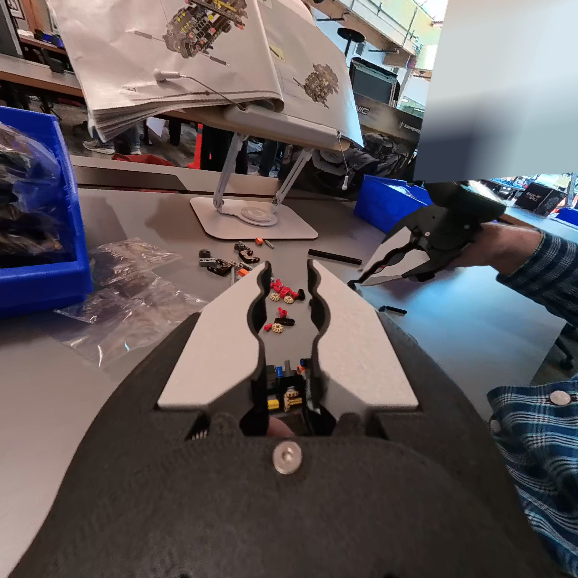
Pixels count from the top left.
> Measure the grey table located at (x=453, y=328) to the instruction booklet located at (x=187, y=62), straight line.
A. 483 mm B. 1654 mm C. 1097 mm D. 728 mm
A
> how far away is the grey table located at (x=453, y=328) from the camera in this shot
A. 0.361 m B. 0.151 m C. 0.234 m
A
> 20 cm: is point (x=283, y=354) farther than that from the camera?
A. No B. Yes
B
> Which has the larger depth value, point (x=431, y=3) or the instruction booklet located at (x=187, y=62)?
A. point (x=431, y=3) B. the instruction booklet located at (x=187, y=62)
A
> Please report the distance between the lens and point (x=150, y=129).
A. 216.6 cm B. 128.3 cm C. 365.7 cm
C
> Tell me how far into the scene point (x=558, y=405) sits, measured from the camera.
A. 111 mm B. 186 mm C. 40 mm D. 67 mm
B
